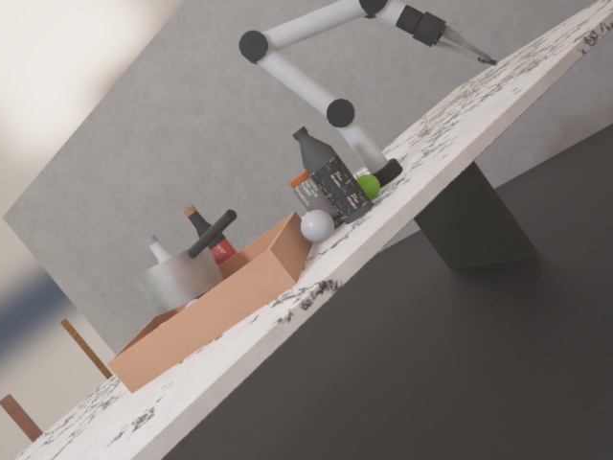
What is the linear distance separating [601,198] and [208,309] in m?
2.225

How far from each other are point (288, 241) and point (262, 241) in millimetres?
201

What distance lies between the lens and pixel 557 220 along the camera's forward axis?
2.518m

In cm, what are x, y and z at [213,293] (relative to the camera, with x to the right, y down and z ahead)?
(-16.4, 11.1, 85.9)

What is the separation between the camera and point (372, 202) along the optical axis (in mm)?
1000

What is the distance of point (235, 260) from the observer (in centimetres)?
115.1

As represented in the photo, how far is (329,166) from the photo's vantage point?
37.96 inches

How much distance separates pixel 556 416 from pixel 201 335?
1.110 metres

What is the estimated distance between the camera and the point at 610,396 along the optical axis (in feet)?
4.578

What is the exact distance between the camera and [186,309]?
87.3 centimetres

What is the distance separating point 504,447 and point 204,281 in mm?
1042

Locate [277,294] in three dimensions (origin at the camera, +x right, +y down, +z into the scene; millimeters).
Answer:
(-50, 110, 845)

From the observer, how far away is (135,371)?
91.9 centimetres

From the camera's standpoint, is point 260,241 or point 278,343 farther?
point 260,241

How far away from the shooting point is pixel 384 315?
113.02 inches

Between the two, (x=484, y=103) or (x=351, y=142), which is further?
(x=484, y=103)

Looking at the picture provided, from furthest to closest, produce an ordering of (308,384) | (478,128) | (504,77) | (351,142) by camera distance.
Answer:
(308,384) > (504,77) > (351,142) > (478,128)
